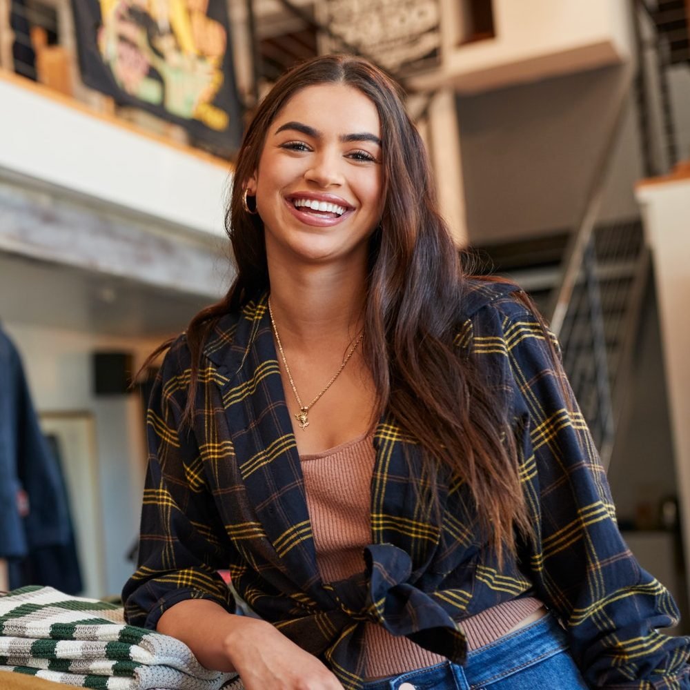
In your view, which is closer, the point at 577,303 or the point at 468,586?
the point at 468,586

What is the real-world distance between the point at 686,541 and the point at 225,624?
16.2 ft

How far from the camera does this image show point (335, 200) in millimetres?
1359

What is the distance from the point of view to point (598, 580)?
122 cm

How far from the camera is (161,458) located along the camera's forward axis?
4.64 feet

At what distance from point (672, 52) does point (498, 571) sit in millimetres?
7544

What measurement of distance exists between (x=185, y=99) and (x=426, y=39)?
3.58 m

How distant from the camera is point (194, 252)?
5.35 meters

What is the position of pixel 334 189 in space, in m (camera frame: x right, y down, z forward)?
(-0.01, -0.21, 1.36)

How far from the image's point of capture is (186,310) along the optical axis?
7.12 m

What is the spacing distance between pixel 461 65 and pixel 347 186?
684 centimetres

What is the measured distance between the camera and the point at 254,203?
153 centimetres

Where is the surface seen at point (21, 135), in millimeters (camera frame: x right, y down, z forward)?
(-1236, -799, 3883)

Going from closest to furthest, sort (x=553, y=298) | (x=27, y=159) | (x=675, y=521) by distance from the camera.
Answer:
(x=27, y=159)
(x=553, y=298)
(x=675, y=521)

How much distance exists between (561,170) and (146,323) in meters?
3.50

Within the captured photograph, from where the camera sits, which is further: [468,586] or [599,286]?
[599,286]

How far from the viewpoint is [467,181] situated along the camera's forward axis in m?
8.43

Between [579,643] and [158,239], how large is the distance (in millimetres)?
4066

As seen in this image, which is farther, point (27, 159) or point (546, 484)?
point (27, 159)

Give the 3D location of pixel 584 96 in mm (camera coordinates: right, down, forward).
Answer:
(1918, -1990, 8141)

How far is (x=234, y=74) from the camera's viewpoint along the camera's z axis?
17.4 feet

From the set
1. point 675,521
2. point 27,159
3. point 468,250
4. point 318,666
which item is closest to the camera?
point 318,666

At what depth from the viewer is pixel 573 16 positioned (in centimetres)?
751
